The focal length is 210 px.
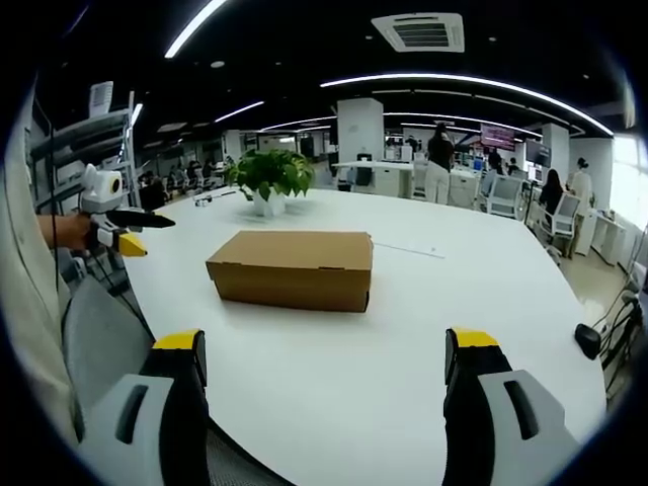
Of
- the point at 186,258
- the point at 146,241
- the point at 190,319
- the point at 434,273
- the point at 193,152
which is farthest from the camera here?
the point at 193,152

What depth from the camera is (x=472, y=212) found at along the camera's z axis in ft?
2.856

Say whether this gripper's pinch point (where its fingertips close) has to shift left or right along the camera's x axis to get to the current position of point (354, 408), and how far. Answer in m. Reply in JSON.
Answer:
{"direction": "right", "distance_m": 0.024}

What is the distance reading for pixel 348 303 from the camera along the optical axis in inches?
13.77

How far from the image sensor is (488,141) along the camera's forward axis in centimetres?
214.0

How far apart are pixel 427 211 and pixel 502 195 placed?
78.80 inches

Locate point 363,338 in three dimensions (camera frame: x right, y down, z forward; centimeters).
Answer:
(6.0, 15.4, 30.0)

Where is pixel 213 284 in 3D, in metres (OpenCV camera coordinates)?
(-0.262, 0.105, 0.443)

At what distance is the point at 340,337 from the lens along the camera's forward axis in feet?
1.004

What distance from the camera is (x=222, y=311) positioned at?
1.183 feet

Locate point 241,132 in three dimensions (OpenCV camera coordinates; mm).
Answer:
(-2476, -3171, 5410)

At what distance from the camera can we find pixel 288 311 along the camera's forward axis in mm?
366

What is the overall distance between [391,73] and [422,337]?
14.077ft

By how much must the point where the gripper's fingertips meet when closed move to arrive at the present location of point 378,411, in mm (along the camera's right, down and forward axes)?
(52, 150, 59)

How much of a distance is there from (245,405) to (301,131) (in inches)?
245.72

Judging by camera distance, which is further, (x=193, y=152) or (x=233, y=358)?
(x=193, y=152)

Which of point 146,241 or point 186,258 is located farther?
point 146,241

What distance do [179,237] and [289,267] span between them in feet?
2.218

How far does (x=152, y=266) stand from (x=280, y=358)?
1.802 feet

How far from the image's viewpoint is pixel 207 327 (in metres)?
0.317

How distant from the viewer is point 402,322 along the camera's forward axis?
324 millimetres

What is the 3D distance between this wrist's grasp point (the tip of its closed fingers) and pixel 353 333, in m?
0.210

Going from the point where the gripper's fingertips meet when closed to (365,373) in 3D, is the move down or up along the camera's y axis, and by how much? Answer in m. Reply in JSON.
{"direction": "down", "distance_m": 0.125}

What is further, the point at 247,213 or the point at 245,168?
the point at 247,213

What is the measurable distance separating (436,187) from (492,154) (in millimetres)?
989

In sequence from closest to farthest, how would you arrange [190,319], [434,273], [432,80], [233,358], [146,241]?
[233,358] → [190,319] → [434,273] → [146,241] → [432,80]

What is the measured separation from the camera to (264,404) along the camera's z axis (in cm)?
19.9
